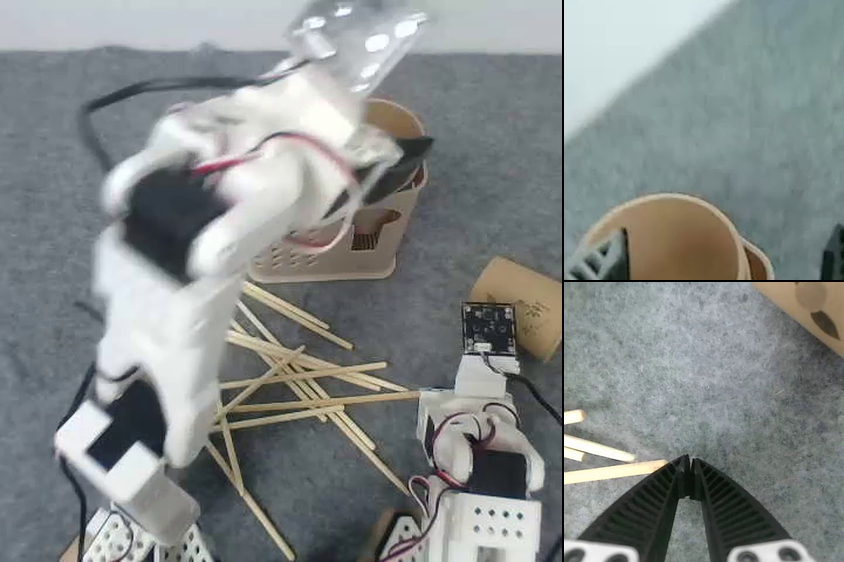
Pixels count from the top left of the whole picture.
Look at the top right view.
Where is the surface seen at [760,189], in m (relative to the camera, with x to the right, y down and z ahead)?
(0.042, 0.037, 0.435)

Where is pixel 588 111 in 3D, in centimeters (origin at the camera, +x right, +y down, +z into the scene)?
(-11.2, -2.7, 55.8)

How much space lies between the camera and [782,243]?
406 mm

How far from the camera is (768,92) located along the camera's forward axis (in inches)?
19.15

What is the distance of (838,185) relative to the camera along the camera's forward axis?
0.424 metres

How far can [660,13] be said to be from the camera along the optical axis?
56.6 centimetres

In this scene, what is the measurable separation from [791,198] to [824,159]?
0.040 m

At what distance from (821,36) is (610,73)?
197 mm

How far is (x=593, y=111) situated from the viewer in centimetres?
56.1

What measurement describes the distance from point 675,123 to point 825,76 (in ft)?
0.423

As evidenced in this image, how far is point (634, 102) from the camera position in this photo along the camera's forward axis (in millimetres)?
512

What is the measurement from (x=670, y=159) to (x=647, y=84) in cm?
8.7

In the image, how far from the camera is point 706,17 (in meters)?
0.609

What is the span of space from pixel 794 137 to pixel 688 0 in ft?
0.672

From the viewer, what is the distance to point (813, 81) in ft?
1.585

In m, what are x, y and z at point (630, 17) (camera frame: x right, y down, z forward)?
(-0.068, -0.114, 0.544)

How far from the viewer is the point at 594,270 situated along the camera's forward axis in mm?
114

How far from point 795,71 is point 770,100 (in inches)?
1.37
